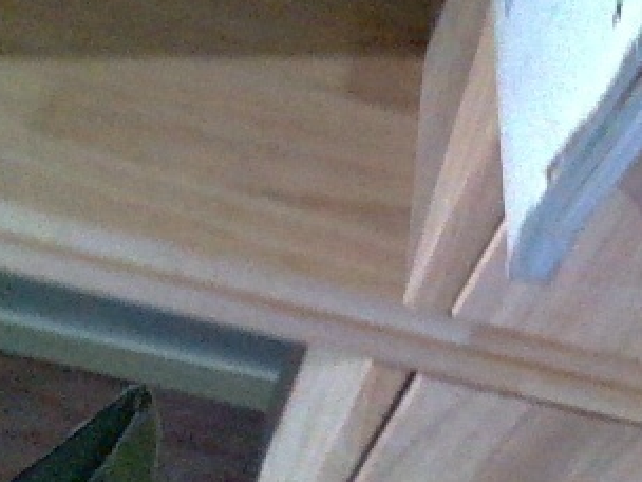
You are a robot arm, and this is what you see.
**Question:** Where along the depth axis is the point at 543,144, counting from the camera, in centimeters? Just the number.
**Answer:** 16

**Question:** what's the real distance the point at 110,208 to the point at 332,187
Answer in centimeters. Just the number.
**Answer:** 9

**Question:** In terms of distance to the camera, which is greater: the point at 605,244 or the point at 51,20?
**Answer:** point at 51,20

**Question:** Where along the depth axis is the point at 110,208, counting from the camera, in centimeters? Just the number.
**Answer:** 31

**Question:** What's the depth of the point at 22,172 in this frame, in centimeters? Just the number.
**Answer:** 32

**Question:** I need to know if the point at 332,187 is closer than 80 cm to the camera. Write 1 for yes and 0 for no.
**Answer:** 1

